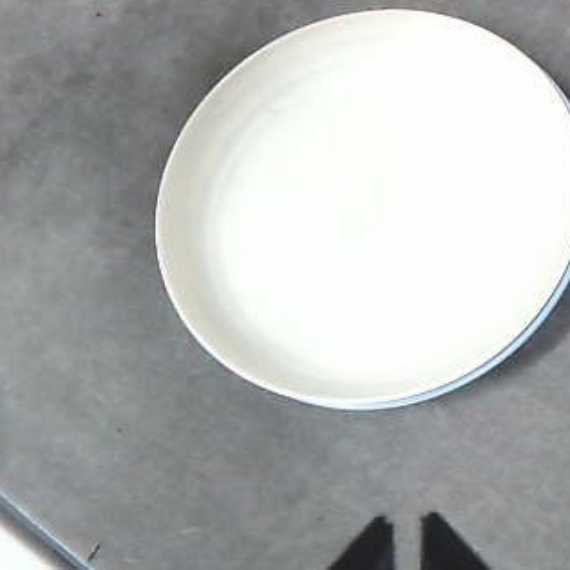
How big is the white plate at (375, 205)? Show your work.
Real size ≈ 20.0 cm
Edge pixels: (235, 370), (512, 47)
Size in pixels = √((512 - 235)² + (370 - 47)²) = 426 px
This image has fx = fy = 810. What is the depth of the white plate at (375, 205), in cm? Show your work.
Depth = focal length × real size / size in pixels = 810 × 20.0 / 426 = 38.0 cm
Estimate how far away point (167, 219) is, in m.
0.41
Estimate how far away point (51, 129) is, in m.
0.49
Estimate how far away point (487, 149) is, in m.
0.39
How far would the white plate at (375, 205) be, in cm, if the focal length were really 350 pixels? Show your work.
Depth = focal length × real size / size in pixels = 350 × 20.0 / 426 = 16.4 cm
